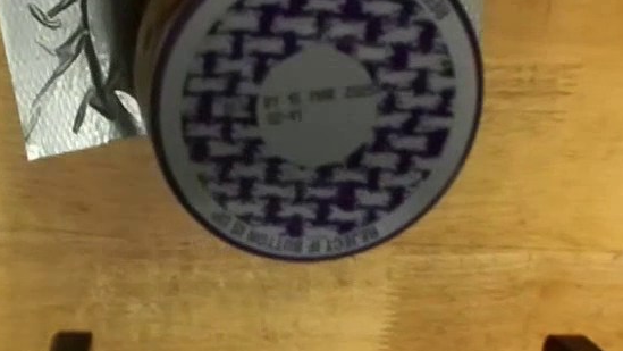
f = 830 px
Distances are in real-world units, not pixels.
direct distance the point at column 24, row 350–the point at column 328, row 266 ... 125mm
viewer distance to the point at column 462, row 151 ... 176mm
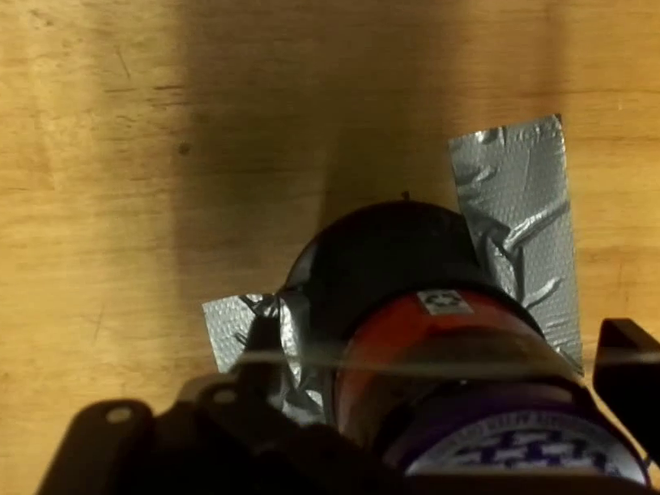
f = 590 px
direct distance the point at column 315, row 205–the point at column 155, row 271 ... 72mm
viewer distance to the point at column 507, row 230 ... 257mm
